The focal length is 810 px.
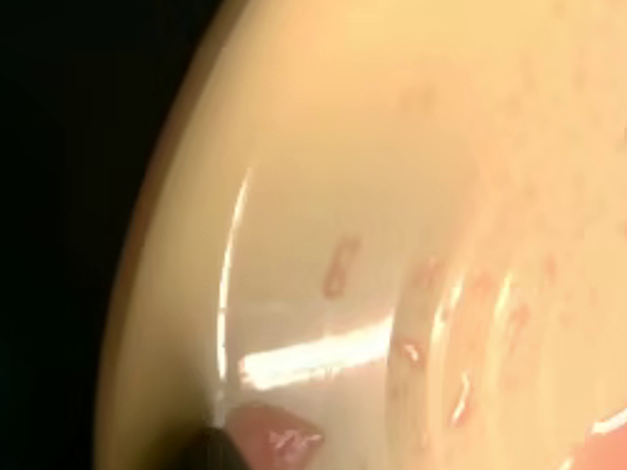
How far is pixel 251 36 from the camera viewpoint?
0.08 metres

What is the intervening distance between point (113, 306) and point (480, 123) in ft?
0.15

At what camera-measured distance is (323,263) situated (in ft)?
0.31

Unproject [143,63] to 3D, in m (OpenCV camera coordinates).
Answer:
(-0.017, -0.017, 0.079)

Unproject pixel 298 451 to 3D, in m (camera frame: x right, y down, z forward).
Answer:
(-0.002, 0.026, 0.102)

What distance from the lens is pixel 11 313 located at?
0.288 feet

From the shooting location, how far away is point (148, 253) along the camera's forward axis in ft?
0.28

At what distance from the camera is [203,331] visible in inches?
3.58

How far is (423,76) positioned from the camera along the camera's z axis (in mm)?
88

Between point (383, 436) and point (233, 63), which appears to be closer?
point (233, 63)

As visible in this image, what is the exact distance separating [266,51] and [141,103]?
1.4cm

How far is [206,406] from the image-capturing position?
0.09m

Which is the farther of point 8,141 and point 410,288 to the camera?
point 410,288

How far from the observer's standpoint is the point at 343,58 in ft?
0.28

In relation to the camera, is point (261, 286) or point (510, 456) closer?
point (261, 286)

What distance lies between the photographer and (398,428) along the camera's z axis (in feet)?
0.35

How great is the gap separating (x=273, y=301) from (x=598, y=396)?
5.0cm

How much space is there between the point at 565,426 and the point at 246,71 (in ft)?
0.22

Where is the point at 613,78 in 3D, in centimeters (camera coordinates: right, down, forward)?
(3.2, -1.7, 9.6)

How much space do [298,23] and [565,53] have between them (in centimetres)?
3.0
